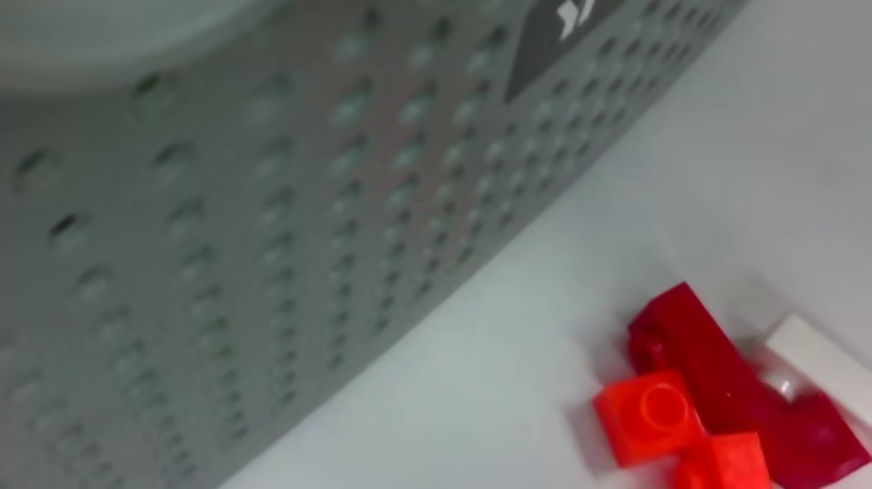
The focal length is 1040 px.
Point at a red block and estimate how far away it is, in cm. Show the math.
Location: (650, 419)
Endpoints: (607, 433), (689, 400)
Span in pixels = √((689 - 607)² + (433 - 400)²) = 88 px
Real span ≈ 1.7 cm
Depth = focal length × real span / span in pixels = 1040 × 1.7 / 88 = 20.1 cm
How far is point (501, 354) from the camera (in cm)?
21.7
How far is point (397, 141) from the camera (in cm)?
11.8
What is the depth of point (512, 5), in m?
0.11
